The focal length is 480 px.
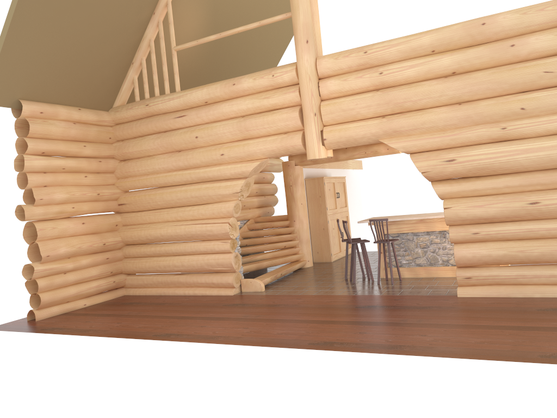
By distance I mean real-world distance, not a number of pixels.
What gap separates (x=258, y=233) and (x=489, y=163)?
6.71m

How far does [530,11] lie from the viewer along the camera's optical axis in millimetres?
7372

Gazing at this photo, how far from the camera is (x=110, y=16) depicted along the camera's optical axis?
999 cm

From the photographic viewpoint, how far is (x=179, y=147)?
1065 cm

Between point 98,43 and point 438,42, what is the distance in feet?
22.5

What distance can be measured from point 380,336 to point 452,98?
4.18 m

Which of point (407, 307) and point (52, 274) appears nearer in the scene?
point (407, 307)

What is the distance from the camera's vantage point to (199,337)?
7139 mm

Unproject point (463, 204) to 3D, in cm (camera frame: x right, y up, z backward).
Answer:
(304, 7, -793)

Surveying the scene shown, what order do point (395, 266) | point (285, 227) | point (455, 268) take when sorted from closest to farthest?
point (455, 268)
point (395, 266)
point (285, 227)

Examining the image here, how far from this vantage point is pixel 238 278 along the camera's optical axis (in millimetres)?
10334

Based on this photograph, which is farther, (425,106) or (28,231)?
(28,231)

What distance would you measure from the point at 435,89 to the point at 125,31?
672 centimetres

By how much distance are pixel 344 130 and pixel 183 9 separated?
17.8ft

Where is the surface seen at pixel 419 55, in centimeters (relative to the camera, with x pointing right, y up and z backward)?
(241, 263, -827)

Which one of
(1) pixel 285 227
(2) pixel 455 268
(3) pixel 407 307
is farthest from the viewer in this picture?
(1) pixel 285 227

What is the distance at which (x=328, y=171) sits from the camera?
15.5 metres

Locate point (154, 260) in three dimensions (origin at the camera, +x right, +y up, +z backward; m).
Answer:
(-2.87, -1.19, -11.13)

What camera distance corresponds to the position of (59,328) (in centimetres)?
866

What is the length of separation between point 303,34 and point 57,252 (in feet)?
21.5

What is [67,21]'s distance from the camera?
9.32 meters

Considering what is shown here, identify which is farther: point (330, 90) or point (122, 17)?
point (122, 17)

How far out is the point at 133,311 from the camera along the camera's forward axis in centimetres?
955
